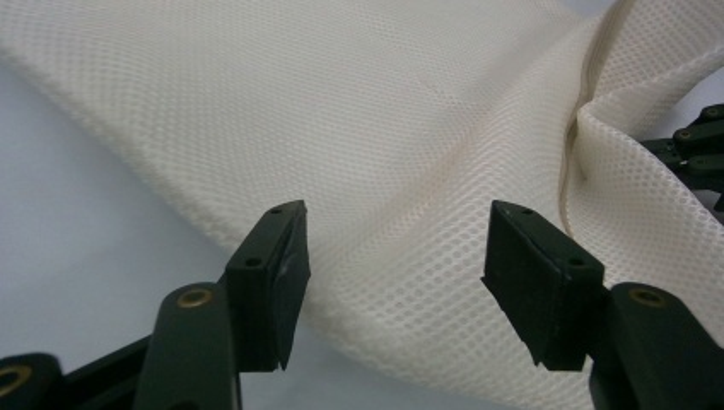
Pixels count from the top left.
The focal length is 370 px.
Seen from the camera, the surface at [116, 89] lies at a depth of 0.149 meters.
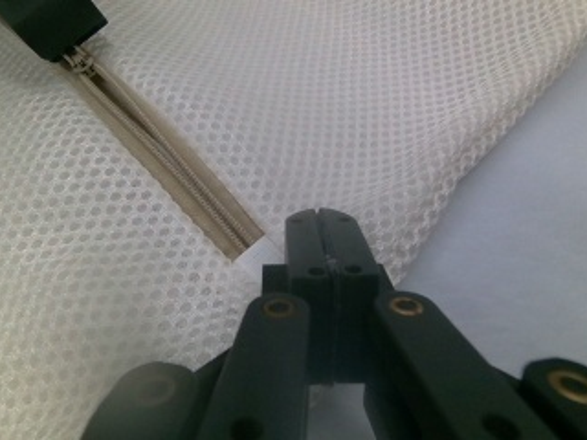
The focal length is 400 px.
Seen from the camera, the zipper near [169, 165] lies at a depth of 0.105 meters.
